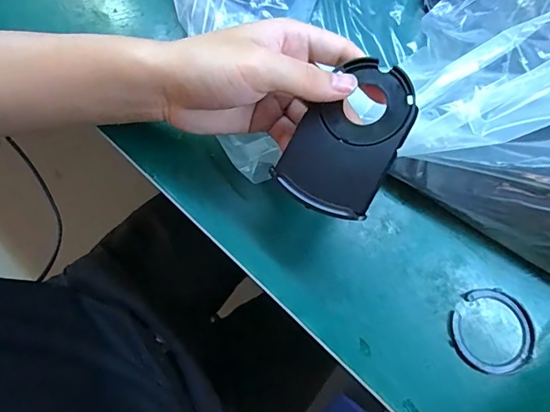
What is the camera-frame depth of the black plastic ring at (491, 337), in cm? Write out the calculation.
Opposite edges: (446, 331), (536, 331)
Physical size across the view ≈ 5.8 cm
Size in the image = 536 - 446 = 90 px
Focal length ≈ 440 px
Depth = focal length · physical size / size in the image = 440 · 5.8 / 90 = 28.4 cm
